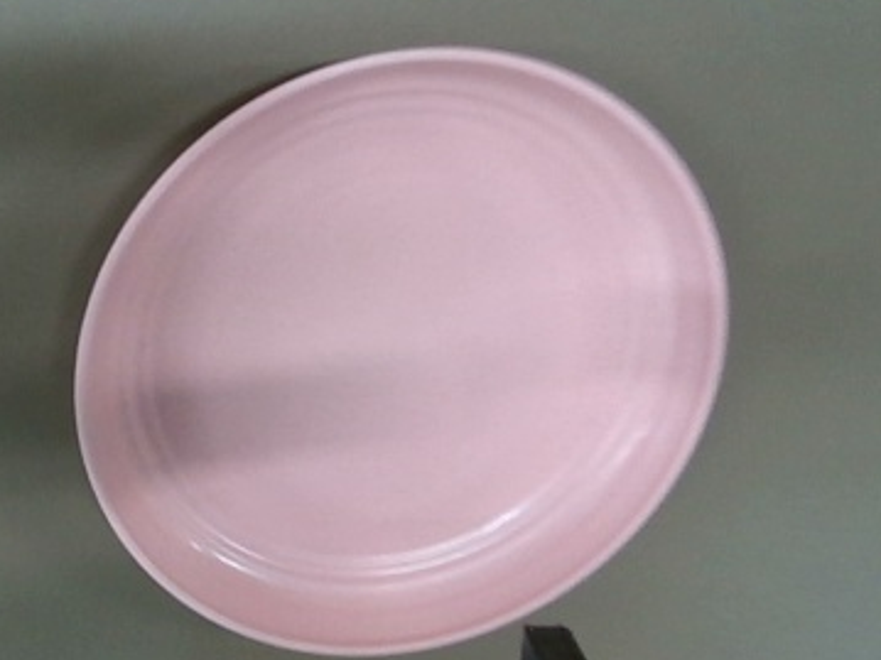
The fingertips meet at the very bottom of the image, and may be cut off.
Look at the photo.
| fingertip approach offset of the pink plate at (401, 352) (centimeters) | 14 |
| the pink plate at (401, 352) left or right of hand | right |
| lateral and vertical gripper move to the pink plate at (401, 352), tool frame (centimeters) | right: 4, up: 3 |
